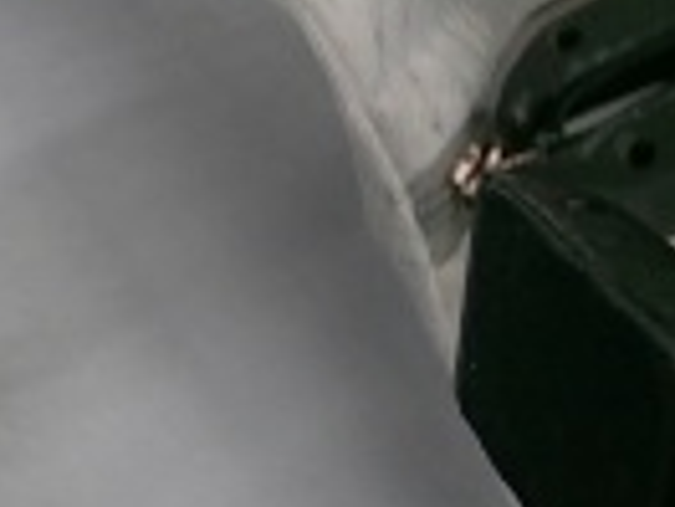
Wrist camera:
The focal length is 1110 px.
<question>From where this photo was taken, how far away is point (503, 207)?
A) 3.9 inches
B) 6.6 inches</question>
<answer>A)</answer>
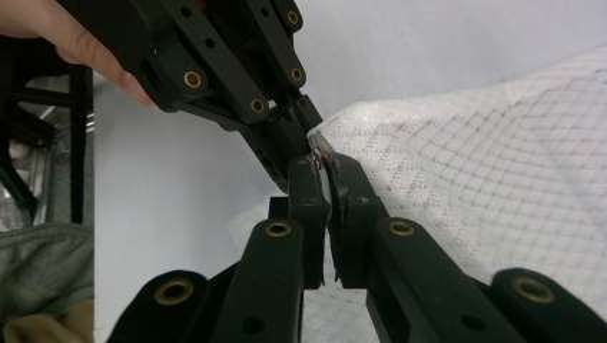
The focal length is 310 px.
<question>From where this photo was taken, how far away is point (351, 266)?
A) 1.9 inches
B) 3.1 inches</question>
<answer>B)</answer>
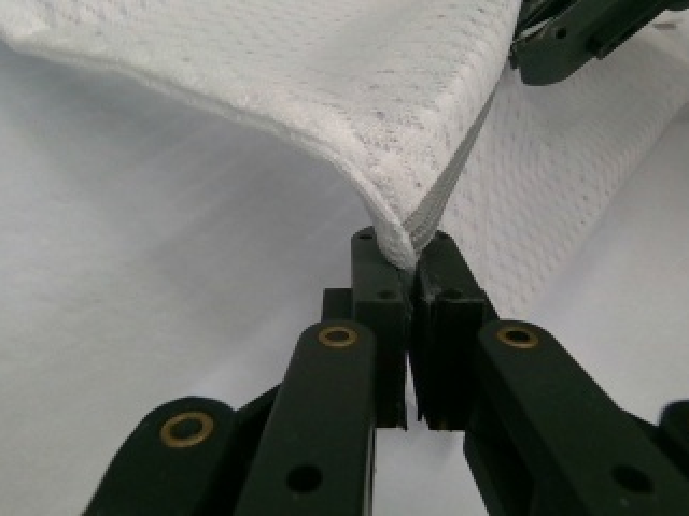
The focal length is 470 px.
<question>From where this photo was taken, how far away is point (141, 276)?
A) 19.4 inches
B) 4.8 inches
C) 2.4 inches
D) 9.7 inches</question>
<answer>B)</answer>
